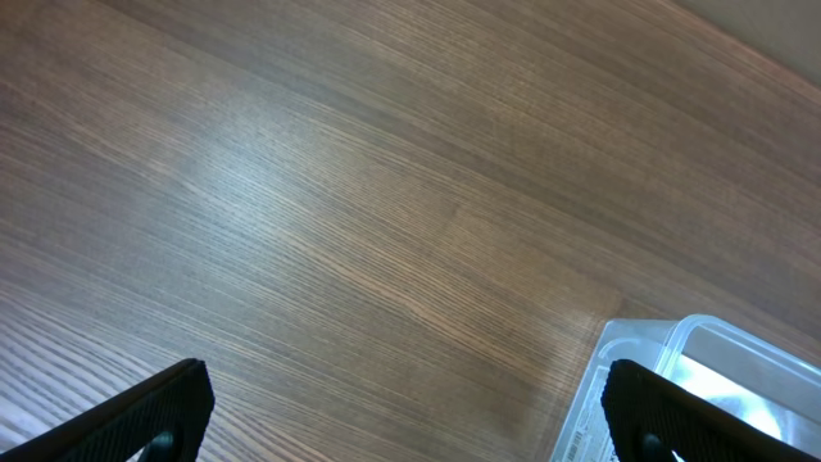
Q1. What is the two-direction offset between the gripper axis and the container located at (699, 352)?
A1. Right: 25.1 centimetres, down: 17.9 centimetres

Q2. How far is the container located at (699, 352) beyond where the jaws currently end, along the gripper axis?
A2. 20.6 centimetres

